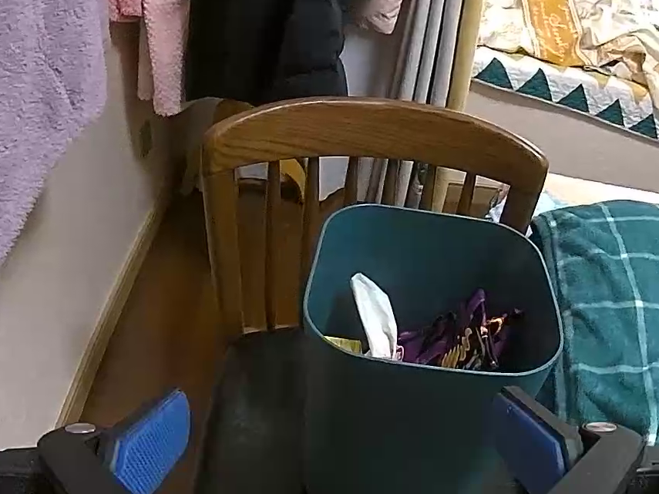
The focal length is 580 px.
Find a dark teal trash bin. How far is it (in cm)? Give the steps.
Pixel: (395, 438)
Opposite edges: (307, 354), (541, 384)
Apparent size = √((541 − 307)² + (384 − 354)²) = 236 px
Actual size ≈ 18.7 cm
Depth = focal length × actual size ÷ apparent size = 580 × 18.7 ÷ 236 = 46.0 cm
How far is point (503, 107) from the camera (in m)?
1.657
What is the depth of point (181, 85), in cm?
120.6
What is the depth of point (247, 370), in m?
0.775
